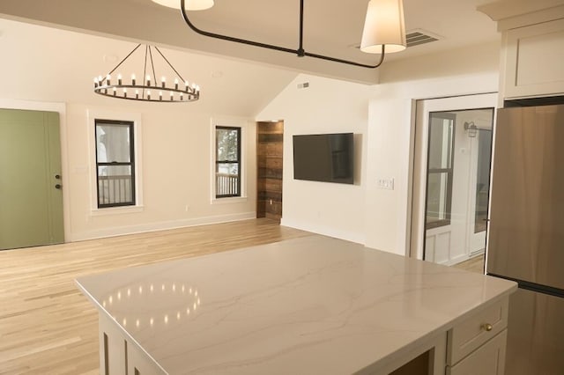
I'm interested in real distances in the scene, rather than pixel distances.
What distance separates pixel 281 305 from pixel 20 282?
4498 millimetres

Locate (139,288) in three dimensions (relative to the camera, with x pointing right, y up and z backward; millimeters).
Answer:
(-566, -401, -1512)

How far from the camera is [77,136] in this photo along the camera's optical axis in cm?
652

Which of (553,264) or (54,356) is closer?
(553,264)

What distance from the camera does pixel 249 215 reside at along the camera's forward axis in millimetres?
8930

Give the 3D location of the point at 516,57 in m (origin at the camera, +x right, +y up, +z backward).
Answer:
(1.62, 0.89, -2.62)

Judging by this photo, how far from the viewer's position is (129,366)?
1239 millimetres

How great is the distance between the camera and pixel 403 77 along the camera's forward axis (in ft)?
15.9

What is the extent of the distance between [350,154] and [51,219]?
5.14 meters

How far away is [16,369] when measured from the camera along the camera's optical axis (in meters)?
2.70

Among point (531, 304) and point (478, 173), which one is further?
point (478, 173)

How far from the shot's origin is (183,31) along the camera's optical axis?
11.1 feet

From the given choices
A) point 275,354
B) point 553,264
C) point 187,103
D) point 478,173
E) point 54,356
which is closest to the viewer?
point 275,354

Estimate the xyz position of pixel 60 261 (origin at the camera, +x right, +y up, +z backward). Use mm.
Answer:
(-3131, -1052, -5375)

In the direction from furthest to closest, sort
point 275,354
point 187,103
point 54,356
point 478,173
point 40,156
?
point 187,103, point 40,156, point 478,173, point 54,356, point 275,354

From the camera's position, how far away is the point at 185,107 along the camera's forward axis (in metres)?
7.58

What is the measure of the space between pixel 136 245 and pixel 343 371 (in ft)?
19.8

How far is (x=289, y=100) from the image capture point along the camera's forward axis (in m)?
7.74

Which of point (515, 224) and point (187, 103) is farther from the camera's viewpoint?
point (187, 103)

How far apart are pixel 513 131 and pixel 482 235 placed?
1994 mm

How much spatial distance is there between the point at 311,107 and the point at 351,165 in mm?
1477

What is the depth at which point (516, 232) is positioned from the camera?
8.25 ft

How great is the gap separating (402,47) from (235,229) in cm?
634
